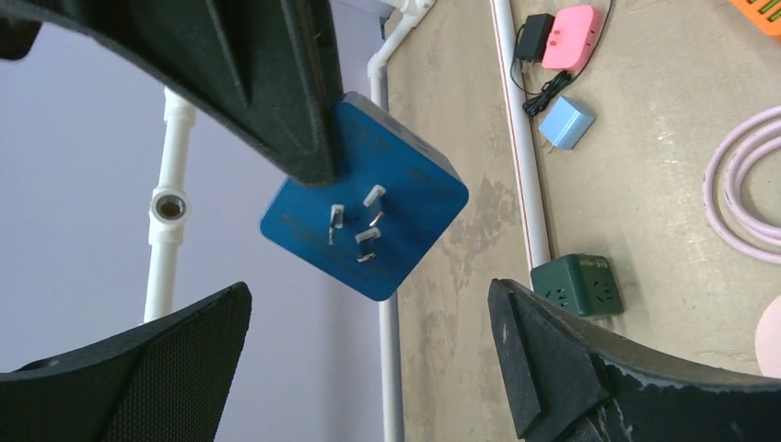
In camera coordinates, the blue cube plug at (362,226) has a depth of 14.2 centimeters.
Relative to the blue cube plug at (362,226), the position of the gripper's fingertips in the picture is lower.
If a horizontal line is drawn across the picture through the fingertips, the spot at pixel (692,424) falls below it.
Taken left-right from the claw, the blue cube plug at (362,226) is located 0.4 centimeters to the left.
